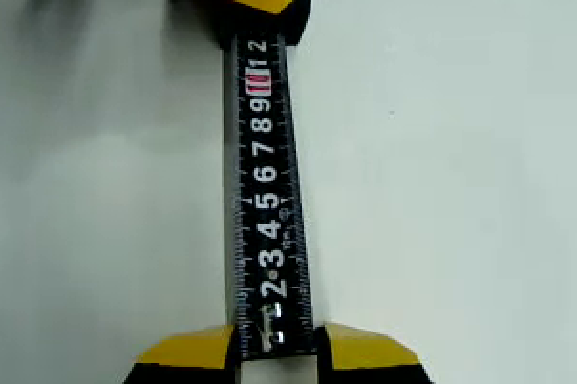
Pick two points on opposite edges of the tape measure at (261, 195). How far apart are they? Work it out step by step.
Real span ≈ 2.2 cm
Opposite edges: (232, 199), (299, 192)
Apparent span = √((299 - 232)² + (199 - 192)²) = 67 px
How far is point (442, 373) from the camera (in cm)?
11.4
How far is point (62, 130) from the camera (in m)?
0.163
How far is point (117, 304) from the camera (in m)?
0.128
